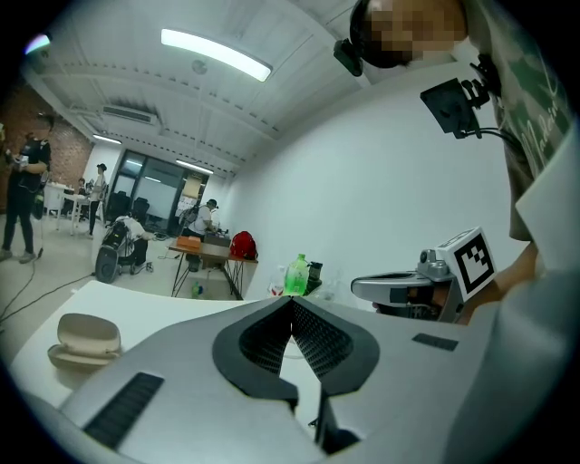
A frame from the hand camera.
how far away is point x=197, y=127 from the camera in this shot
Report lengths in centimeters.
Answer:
219.0 cm
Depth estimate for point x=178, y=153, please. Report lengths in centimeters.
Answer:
321.5 cm
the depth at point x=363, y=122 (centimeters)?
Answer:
87.8 cm
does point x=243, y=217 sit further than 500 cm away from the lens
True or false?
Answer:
false
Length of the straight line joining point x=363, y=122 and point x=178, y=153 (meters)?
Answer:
4.855 m
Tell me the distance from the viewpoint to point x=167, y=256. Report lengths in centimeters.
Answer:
227.8 cm
